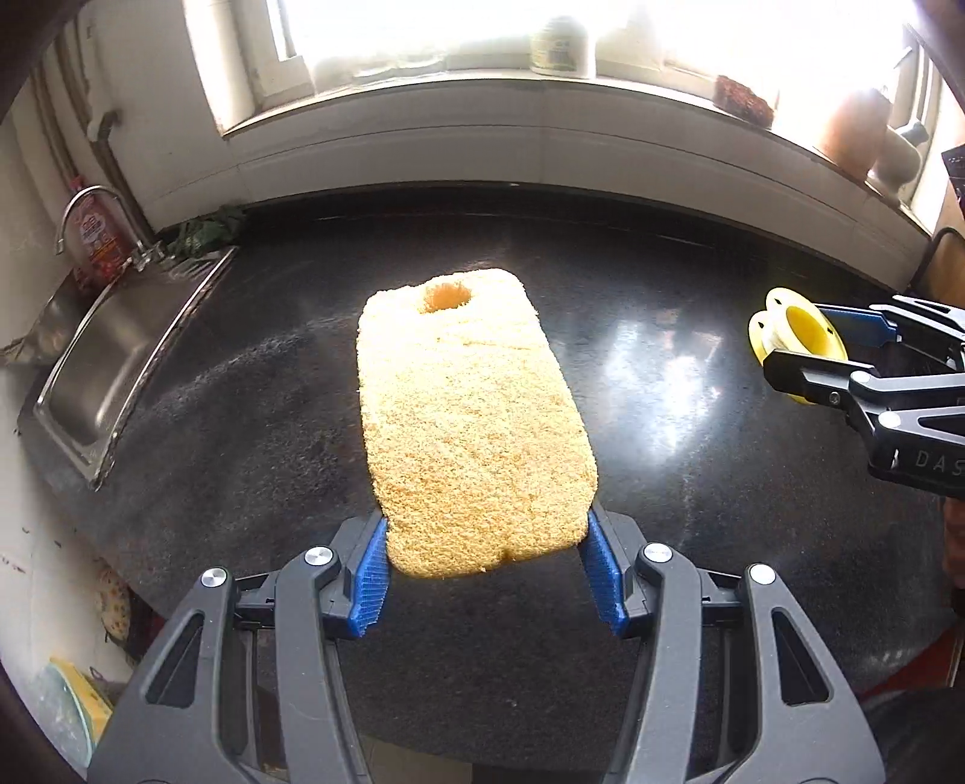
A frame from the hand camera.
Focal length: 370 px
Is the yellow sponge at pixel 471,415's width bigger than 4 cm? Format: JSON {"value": true}
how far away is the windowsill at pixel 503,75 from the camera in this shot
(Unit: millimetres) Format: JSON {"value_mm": 294}
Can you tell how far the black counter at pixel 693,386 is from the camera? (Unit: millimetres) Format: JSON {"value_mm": 273}
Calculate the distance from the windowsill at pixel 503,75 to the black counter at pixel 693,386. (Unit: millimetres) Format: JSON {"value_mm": 372}
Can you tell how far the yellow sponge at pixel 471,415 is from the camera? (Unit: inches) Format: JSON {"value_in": 4.2}
